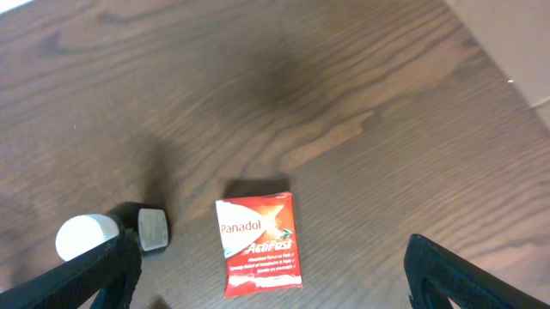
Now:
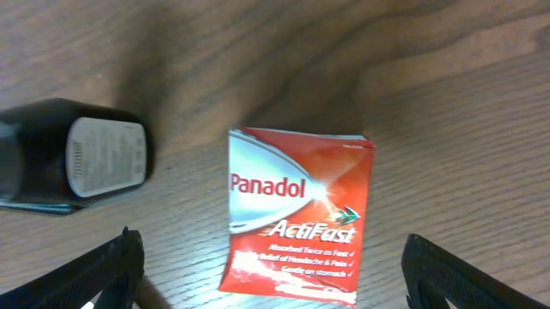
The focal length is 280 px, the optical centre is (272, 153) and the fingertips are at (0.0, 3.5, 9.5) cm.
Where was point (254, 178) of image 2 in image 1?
[233, 224]
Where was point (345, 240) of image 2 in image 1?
[287, 247]
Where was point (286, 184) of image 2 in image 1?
[250, 224]
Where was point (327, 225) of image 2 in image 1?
[276, 241]
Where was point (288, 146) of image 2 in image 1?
[248, 203]
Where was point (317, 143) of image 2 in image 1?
[262, 199]
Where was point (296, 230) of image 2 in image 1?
[261, 247]
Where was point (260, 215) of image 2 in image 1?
[239, 244]
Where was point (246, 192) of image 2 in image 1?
[230, 232]
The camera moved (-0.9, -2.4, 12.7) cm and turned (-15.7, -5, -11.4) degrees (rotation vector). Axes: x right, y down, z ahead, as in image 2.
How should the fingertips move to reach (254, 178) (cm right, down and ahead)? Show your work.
In image 1: (233, 224)
Lens distortion: small
Without the rotation = (233, 224) rotated by (15.7, 5, 11.4) degrees = (253, 140)
Shift in y = 140 - 178 = -38 px
Pixels from centre = 140 - 153 = -13 px
Depth = (focal length * move down - pixels from centre * move ahead) / shift = (280 * (-2.4) - (-13) * 12.7) / (-38) = (-672 - (-165.1)) / (-38) = -506.9 / (-38) = 13.3 cm
Right of the camera = (x - centre x) * depth / focal length = (254 - 272) * 13.3 / 280 = -0.9 cm
Down from the camera = (y - centre y) * depth / focal length = (178 - 153) * 13.3 / 280 = 1.2 cm
Offset = (right, down, depth) - fingertips = (-0.9, 1.2, 13.3) - (0.0, 3.5, 9.5) = (-0.9, -2.3, 3.8) cm
Is that point where the fingertips would close? no
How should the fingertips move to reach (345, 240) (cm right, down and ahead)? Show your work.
In image 1: (287, 247)
Lens distortion: small
Without the rotation = (287, 247) rotated by (15.7, 5, 11.4) degrees = (300, 171)
Shift in y = 171 - 240 = -69 px
Pixels from centre = 171 - 153 = 18 px
Depth = (focal length * move down - pixels from centre * move ahead) / shift = (280 * (-2.4) - 18 * 12.7) / (-69) = (-672 - 228.6) / (-69) = -900.6 / (-69) = 13.1 cm
Right of the camera = (x - centre x) * depth / focal length = (345 - 272) * 13.1 / 280 = 3.4 cm
Down from the camera = (y - centre y) * depth / focal length = (240 - 153) * 13.1 / 280 = 4.1 cm
Offset = (right, down, depth) - fingertips = (3.4, 4.1, 13.1) - (0.0, 3.5, 9.5) = (3.4, 0.6, 3.6) cm
Is that point where the fingertips would close? no
